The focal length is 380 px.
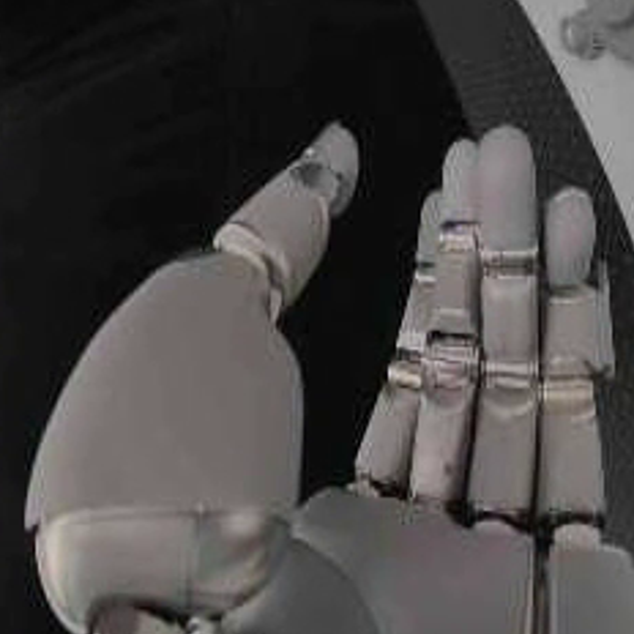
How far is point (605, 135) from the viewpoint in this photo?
15.4cm

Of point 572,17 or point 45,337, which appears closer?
point 572,17

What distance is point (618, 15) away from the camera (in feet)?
0.34

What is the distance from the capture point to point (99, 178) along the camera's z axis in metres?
0.98

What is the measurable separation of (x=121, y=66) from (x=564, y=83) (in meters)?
1.44

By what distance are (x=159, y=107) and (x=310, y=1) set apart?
610 millimetres

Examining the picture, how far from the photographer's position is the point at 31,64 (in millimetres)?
1242

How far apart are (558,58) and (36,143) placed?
150.9cm

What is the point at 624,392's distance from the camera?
0.586 feet

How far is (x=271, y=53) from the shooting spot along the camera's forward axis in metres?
1.08

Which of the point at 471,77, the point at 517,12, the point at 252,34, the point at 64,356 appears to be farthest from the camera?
the point at 252,34

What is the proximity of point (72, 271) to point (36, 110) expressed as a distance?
2.379ft

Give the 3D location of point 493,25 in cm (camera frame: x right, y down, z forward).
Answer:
(14.8, -19.6, 25.4)

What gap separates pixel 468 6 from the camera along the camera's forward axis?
287 millimetres

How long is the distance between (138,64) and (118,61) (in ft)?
0.35

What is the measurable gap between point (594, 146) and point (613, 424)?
0.14 metres

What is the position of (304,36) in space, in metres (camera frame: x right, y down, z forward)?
(-0.048, -0.736, 1.090)

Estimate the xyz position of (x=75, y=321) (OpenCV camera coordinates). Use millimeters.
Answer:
(-619, 17, 847)

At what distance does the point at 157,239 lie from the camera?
902mm

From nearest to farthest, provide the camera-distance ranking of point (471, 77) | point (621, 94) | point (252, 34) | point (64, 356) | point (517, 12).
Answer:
1. point (621, 94)
2. point (517, 12)
3. point (471, 77)
4. point (64, 356)
5. point (252, 34)

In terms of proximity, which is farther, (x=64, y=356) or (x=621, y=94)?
(x=64, y=356)

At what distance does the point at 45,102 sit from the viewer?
1136mm

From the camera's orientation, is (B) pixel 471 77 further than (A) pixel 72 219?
No
